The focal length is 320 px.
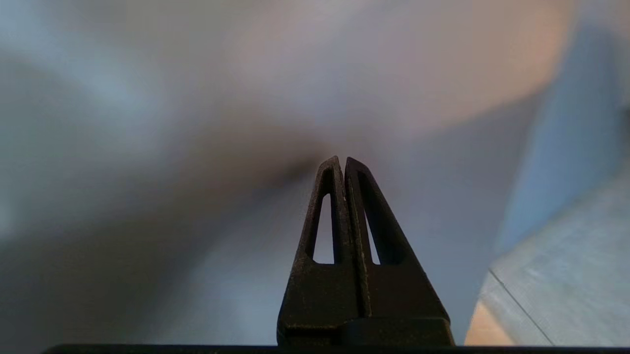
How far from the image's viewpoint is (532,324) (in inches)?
35.32

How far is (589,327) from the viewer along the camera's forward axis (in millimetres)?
821

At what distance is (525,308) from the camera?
3.031 feet
